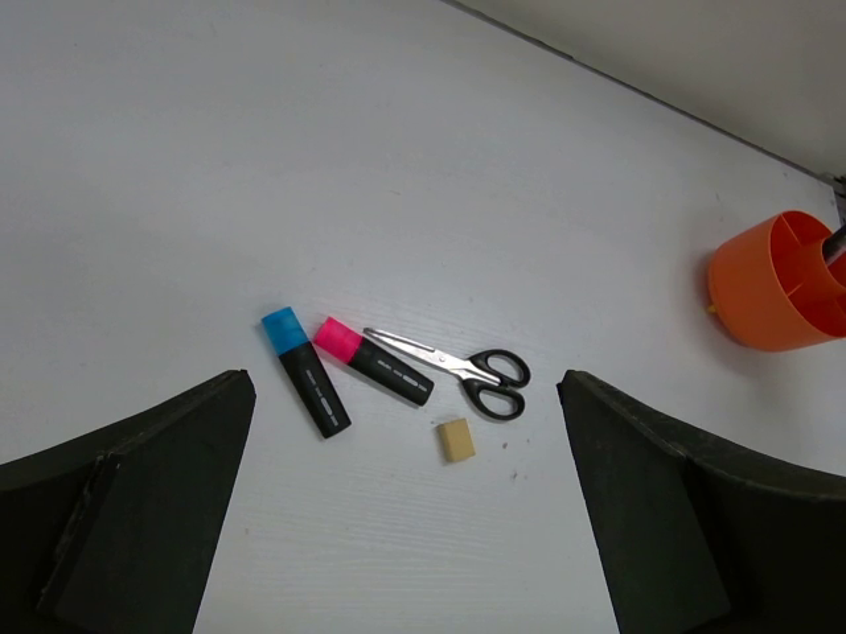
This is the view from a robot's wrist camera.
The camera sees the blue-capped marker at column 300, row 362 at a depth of 15 in.
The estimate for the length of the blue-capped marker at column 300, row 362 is 4 in.
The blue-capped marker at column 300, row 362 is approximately 1 in in width.
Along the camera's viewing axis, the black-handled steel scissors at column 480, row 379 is 18 in out.
